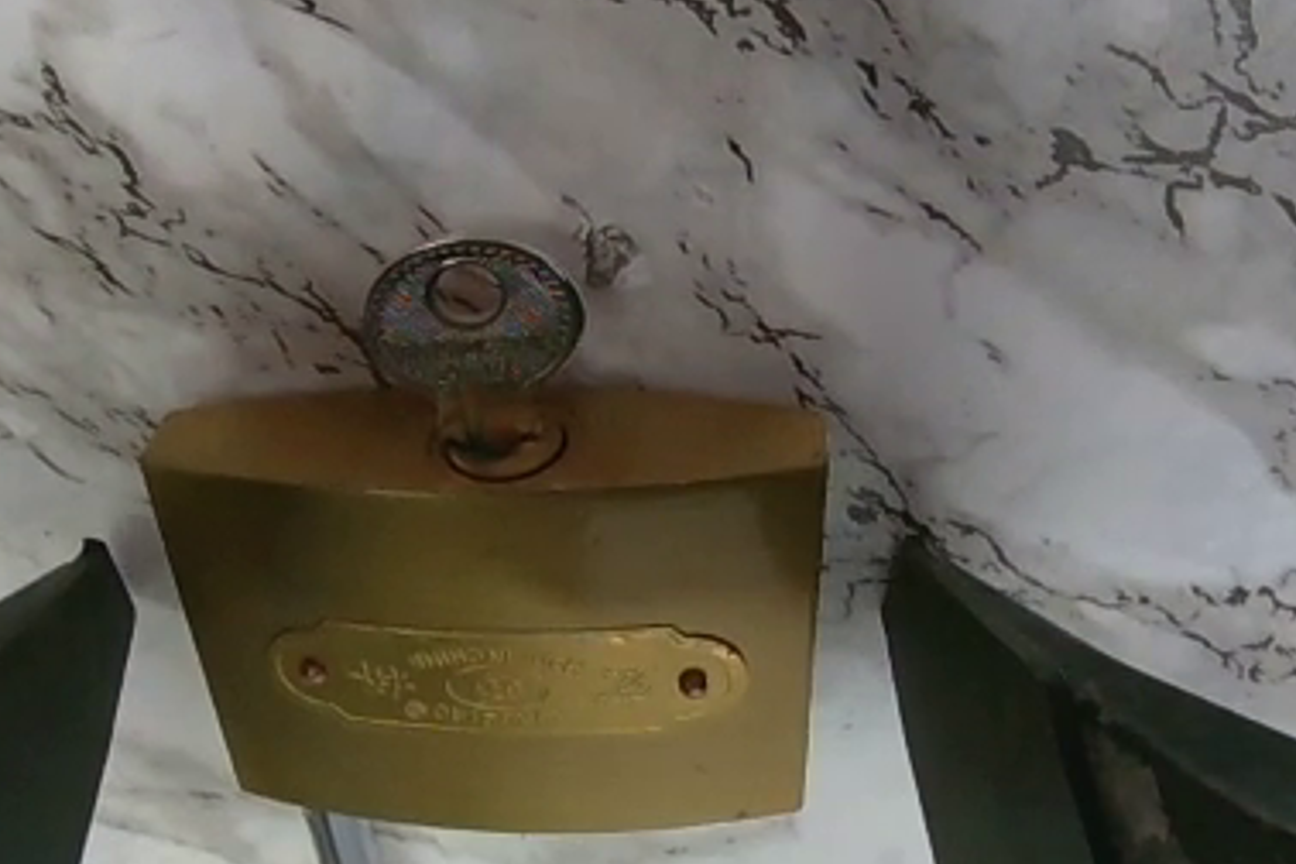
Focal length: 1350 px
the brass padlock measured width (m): 0.065
